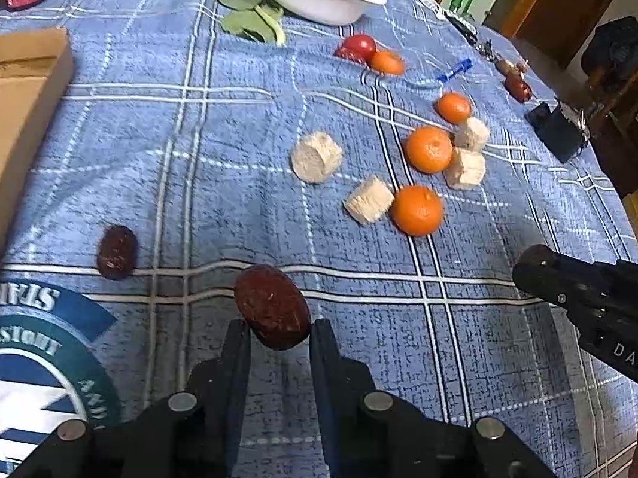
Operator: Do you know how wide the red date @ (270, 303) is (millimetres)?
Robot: 20 mm
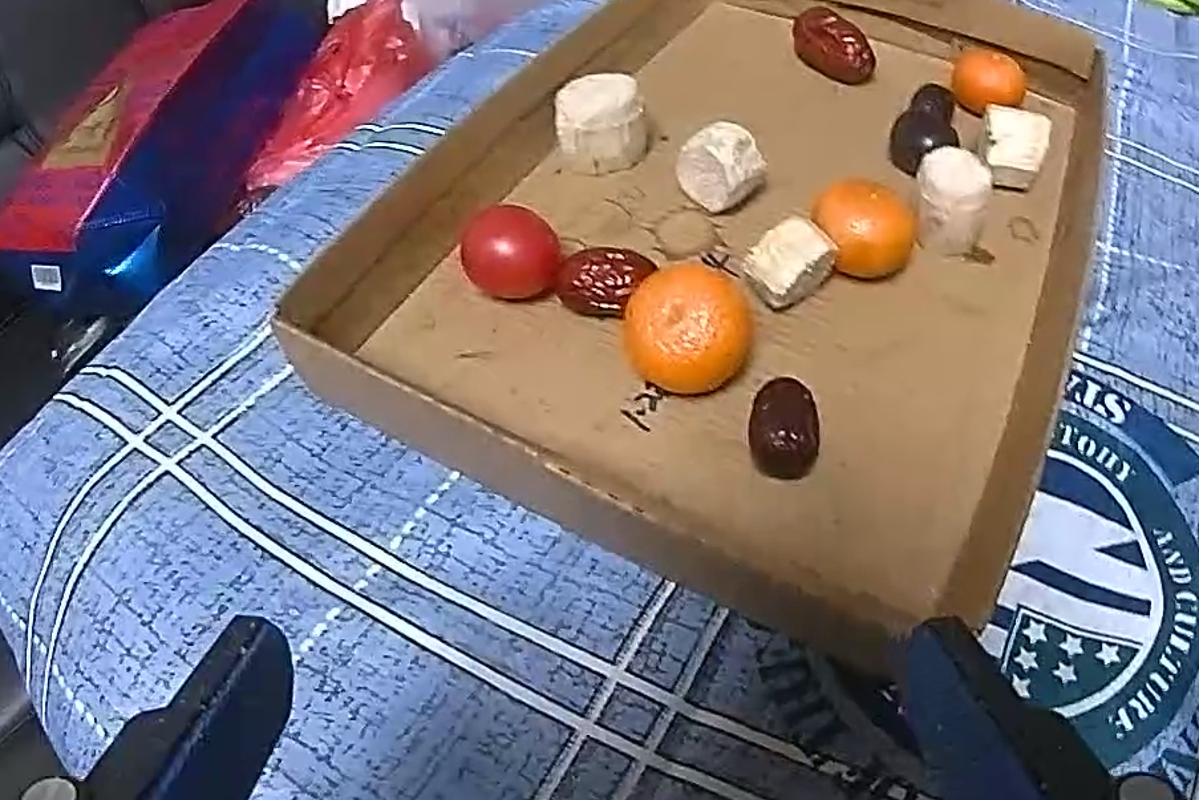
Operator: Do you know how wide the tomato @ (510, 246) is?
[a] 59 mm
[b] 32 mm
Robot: b
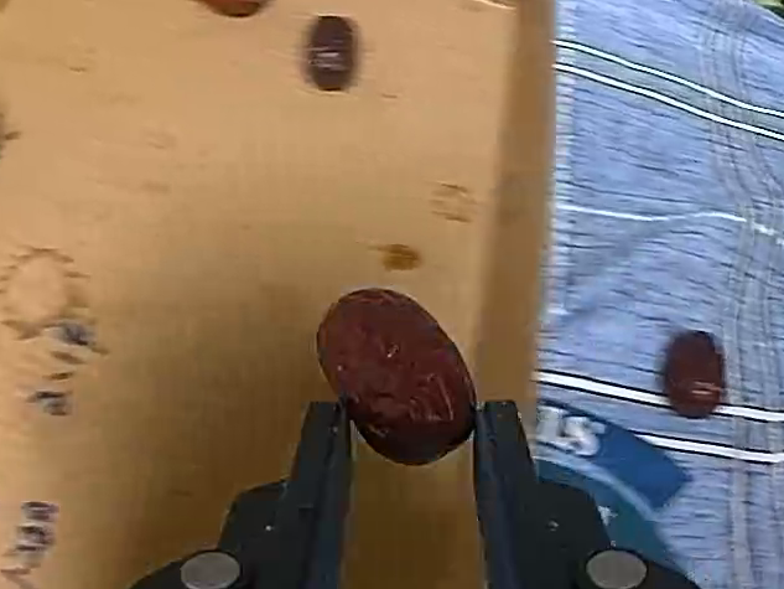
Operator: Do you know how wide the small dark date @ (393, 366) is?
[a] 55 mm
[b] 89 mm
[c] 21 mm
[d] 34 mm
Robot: c
